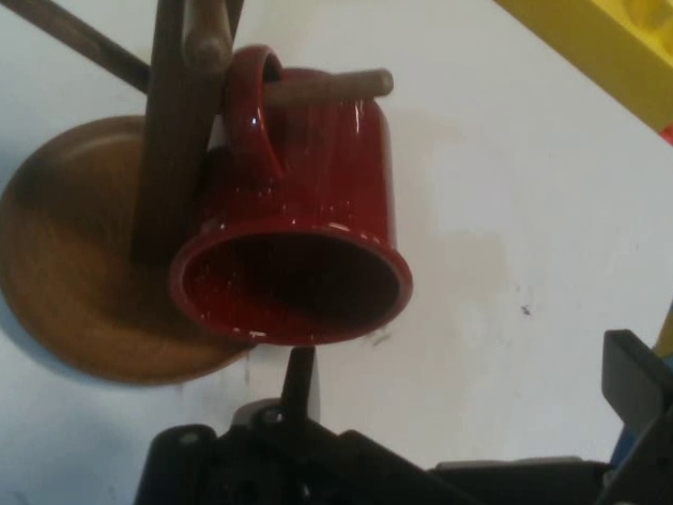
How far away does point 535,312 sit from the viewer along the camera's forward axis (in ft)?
1.37

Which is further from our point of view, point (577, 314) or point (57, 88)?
point (577, 314)

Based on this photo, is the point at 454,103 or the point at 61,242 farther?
the point at 454,103

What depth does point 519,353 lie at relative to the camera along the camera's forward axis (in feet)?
1.31

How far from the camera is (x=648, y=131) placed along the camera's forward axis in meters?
0.54

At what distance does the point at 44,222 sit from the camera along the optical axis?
320 millimetres

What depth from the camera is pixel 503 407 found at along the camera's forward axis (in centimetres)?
37.8

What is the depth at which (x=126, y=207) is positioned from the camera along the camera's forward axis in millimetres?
340

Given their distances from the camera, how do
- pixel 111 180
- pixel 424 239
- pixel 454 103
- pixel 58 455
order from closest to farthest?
pixel 58 455, pixel 111 180, pixel 424 239, pixel 454 103

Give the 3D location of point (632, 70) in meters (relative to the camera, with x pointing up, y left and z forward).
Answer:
(0.221, -0.358, 0.788)

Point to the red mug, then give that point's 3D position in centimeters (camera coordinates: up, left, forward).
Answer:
(301, 225), at (1.0, 1.3, 23.3)

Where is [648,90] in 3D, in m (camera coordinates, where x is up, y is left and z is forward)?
(0.198, -0.381, 0.795)

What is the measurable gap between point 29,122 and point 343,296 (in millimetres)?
197

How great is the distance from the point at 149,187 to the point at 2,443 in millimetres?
130

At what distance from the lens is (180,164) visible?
251mm

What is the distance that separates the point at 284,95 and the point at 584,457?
0.29 metres

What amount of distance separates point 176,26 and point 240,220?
7.1cm

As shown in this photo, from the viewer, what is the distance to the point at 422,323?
0.38 metres
